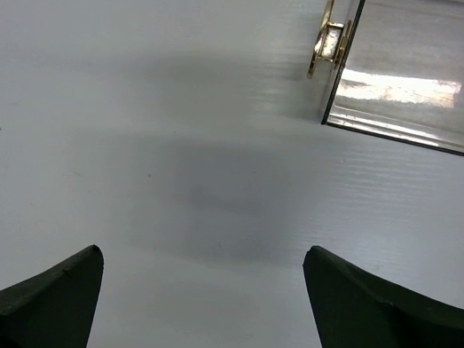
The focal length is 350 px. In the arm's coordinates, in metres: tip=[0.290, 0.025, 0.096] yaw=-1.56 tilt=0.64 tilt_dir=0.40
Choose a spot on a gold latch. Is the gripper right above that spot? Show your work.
Gold latch: at (327, 38)
Going straight down, the gripper lands at: (246, 192)
Gap right in the image: about 0.047 m
Gap up in the image: about 0.094 m
Image right, in the arm's axes = (cos(yaw), sin(yaw)) = (cos(-1.56), sin(-1.56)) = (0.011, -1.000)
Image up, in the arm's axes = (-sin(yaw), cos(yaw)) = (1.000, 0.011)
Move = gap right * image right + gap up * image up = 0.047 * (0.011, -1.000) + 0.094 * (1.000, 0.011) = (0.095, -0.046) m
Target = tip + move = (0.290, 0.025) + (0.095, -0.046) = (0.385, -0.021) m
Length of the move = sqrt(0.095^2 + (-0.046)^2) = 0.106 m
Lined up (within 0.02 m)? 0.106 >= 0.02, so no
